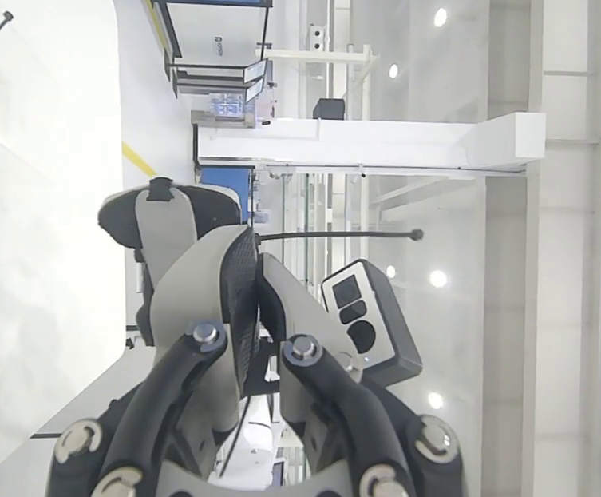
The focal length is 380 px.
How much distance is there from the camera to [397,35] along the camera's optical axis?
15.749 feet

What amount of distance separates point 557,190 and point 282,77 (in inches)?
129.59

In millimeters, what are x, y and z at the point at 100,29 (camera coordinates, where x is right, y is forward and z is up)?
(-291, 489, 316)

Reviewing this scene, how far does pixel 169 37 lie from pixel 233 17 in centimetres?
63.9

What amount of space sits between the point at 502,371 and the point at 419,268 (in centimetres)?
147.2

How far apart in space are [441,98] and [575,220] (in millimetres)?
1893

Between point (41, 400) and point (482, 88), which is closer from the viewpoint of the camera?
point (41, 400)

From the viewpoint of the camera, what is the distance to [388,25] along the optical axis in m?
4.887

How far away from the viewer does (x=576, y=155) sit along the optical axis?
335.7 centimetres

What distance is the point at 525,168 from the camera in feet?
12.244

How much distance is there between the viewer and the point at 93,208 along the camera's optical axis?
0.461m

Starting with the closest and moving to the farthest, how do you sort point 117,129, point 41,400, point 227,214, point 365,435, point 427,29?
point 365,435
point 227,214
point 41,400
point 117,129
point 427,29

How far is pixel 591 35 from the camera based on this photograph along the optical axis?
3.340 metres

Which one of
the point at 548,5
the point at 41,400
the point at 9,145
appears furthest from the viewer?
the point at 548,5

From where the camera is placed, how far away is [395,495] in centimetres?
6.1

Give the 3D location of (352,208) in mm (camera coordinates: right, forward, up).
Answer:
(741, 5427, 577)

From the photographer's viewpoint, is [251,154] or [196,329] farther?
[251,154]

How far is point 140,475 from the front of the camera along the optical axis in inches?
2.36

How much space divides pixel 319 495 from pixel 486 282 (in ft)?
14.377

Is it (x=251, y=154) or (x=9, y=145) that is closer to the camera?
(x=9, y=145)

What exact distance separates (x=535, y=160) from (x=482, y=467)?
3075mm

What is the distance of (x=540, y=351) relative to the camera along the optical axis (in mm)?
3328

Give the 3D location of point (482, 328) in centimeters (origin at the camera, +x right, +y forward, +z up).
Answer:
(187.8, 401.2, -84.3)
